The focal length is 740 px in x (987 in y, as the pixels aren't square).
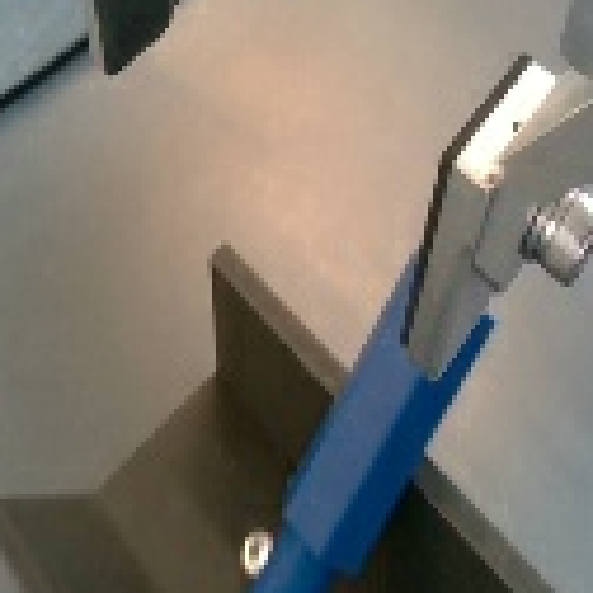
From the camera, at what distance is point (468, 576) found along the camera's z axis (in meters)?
0.18

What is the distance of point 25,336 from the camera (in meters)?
0.26

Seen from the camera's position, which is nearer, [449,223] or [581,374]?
[449,223]

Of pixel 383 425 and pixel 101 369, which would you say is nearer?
pixel 383 425

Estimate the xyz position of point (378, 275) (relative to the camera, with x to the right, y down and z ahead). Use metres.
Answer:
(0.030, -0.006, 0.274)

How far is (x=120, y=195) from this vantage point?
0.29m

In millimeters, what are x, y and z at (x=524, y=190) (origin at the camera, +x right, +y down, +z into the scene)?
(31, -11, 105)

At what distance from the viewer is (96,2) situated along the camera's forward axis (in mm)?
156

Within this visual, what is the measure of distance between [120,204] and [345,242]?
90 millimetres

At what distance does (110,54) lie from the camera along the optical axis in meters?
0.17

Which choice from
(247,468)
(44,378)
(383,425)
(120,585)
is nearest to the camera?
(383,425)

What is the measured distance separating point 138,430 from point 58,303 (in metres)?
0.05

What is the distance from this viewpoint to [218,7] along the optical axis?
13.80 inches

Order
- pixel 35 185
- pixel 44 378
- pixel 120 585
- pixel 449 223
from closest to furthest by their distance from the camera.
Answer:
1. pixel 449 223
2. pixel 120 585
3. pixel 44 378
4. pixel 35 185

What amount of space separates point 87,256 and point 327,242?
0.09m

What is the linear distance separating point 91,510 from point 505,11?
0.26 meters

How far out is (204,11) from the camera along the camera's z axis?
1.142 ft

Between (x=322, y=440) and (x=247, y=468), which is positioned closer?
(x=322, y=440)

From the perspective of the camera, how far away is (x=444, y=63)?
13.12 inches

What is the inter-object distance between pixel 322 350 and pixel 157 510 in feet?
0.21

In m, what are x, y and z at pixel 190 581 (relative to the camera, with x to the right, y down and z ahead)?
(-0.031, 0.062, 0.208)

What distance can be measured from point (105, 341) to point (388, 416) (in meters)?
0.13

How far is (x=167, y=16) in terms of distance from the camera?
0.17 m
